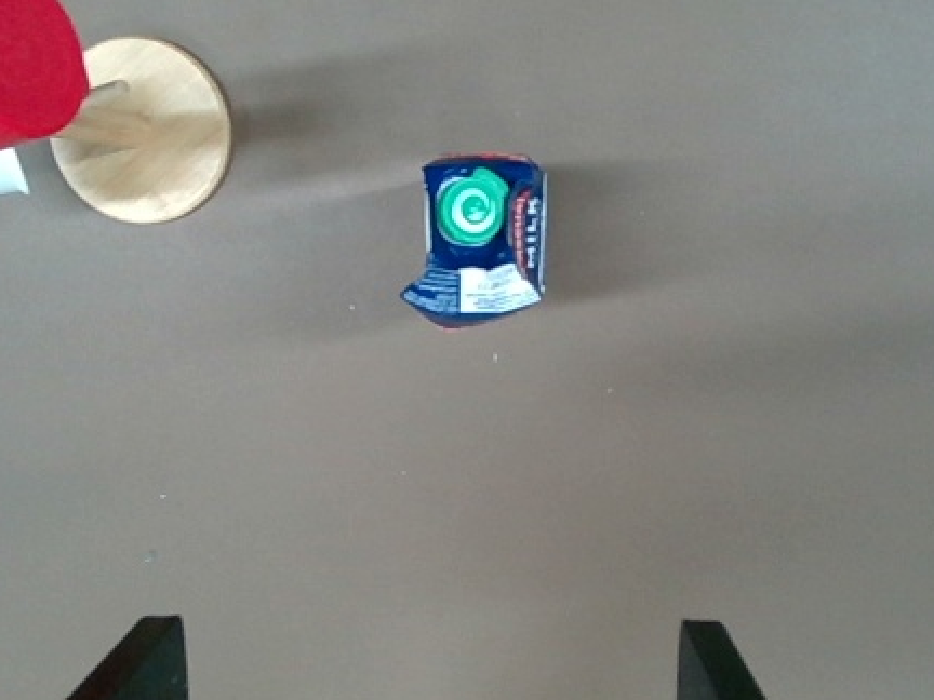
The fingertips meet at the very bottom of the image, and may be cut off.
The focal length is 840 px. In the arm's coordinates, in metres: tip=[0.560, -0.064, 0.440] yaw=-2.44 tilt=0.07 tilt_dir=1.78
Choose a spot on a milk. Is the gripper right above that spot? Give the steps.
Milk: pixel (478, 238)
Spot straight below the gripper: (491, 346)
Error right in the image: about 0.000 m
Error up in the image: about 0.080 m
Image right, in the arm's axes = (cos(yaw), sin(yaw)) = (cos(-2.44), sin(-2.44)) = (-0.764, -0.645)
Image up, in the arm's axes = (-sin(yaw), cos(yaw)) = (0.645, -0.764)
Move = error right * image right + error up * image up = 0.000 * (-0.764, -0.645) + 0.080 * (0.645, -0.764) = (0.052, -0.061) m
New position = tip + move = (0.560, -0.064) + (0.052, -0.061) = (0.612, -0.125) m
Length of the move = sqrt(0.052^2 + (-0.061)^2) = 0.080 m
Lined up (within 0.02 m)? 0.080 >= 0.02, so no
